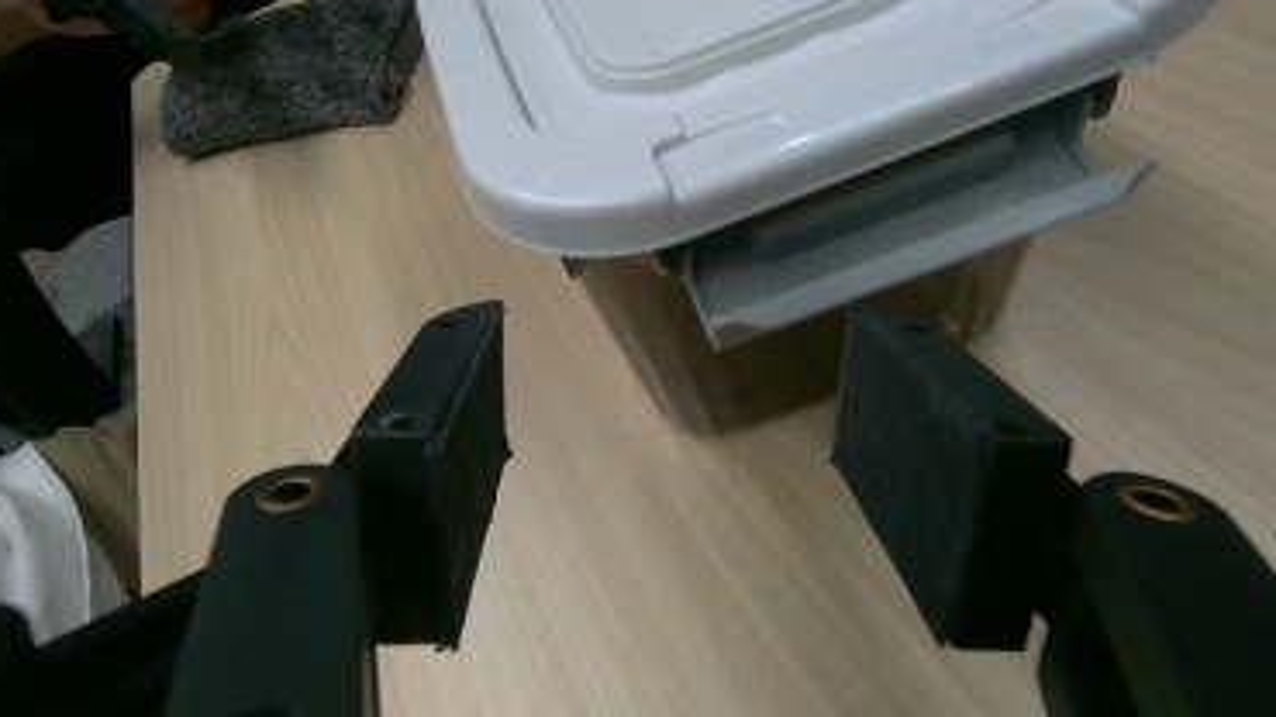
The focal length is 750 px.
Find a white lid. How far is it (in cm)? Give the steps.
Pixel: (667, 98)
Edges: (436, 72), (1119, 72)
Span in the image = 1119 - 436 = 683 px
True span ≈ 14.5 cm
Distance from the camera = focal length * true span / span in the image = 750 * 14.5 / 683 = 15.9 cm
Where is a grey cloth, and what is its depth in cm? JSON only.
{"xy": [308, 67], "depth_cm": 43.4}
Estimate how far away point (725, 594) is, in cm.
22.0
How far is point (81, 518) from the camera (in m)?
0.397
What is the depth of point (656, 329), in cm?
19.5
